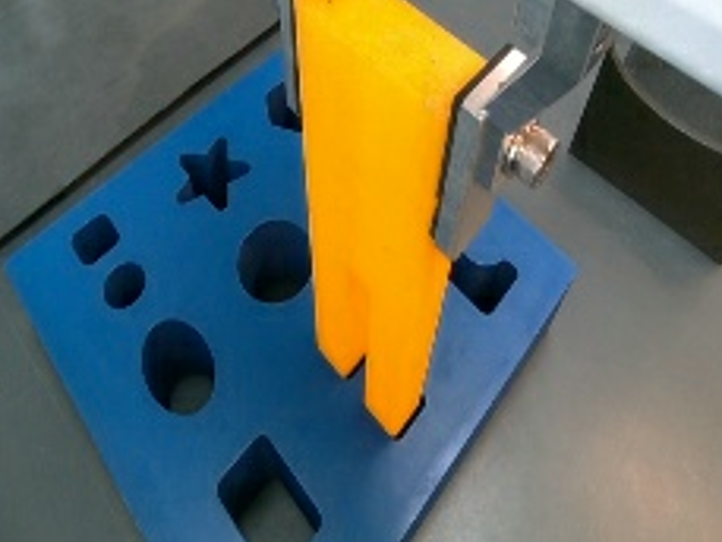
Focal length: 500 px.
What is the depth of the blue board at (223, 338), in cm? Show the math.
Real span ≈ 24.0 cm
Endpoints: (51, 227), (443, 481)
Apparent span = √((443 - 51)² + (481 - 227)²) = 467 px
Distance from the camera = focal length × real span / apparent span = 500 × 24.0 / 467 = 25.7 cm
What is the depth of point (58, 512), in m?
0.260
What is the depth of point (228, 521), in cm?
21.3
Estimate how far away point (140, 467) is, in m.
0.223
